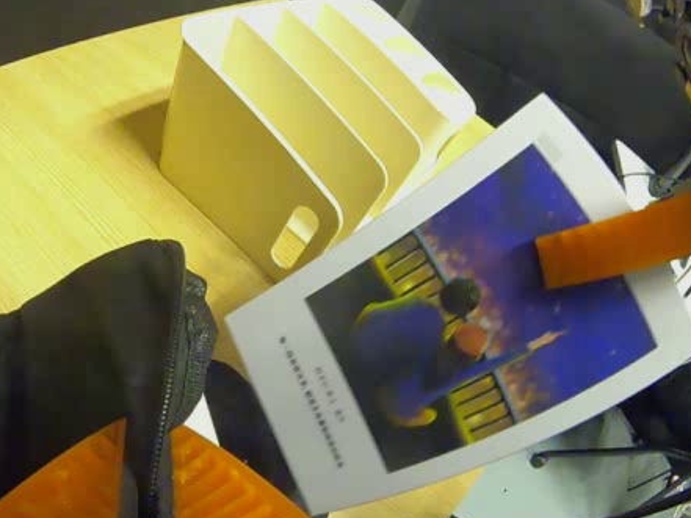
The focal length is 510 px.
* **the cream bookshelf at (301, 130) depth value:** 485 mm
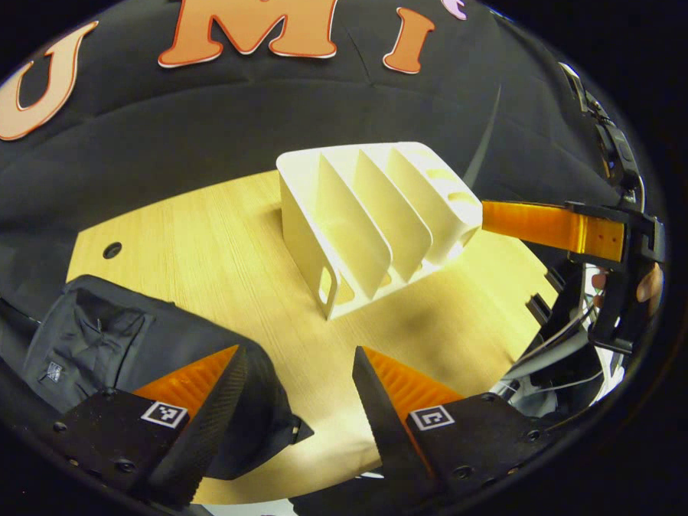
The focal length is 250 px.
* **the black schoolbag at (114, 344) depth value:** 208 mm
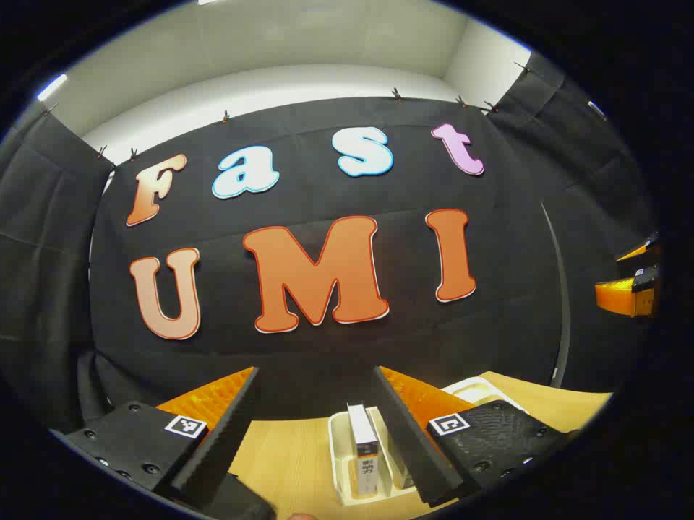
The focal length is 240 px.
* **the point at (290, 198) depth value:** 628 mm
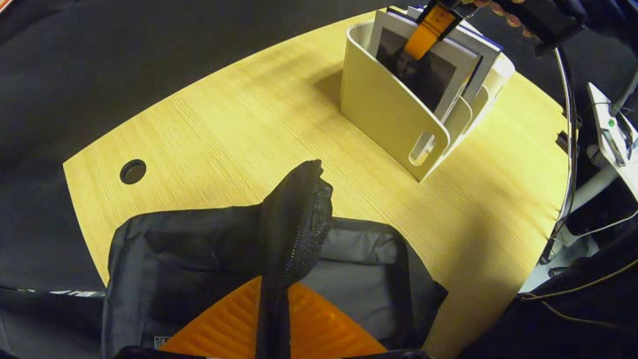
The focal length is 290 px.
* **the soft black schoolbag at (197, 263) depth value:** 309 mm
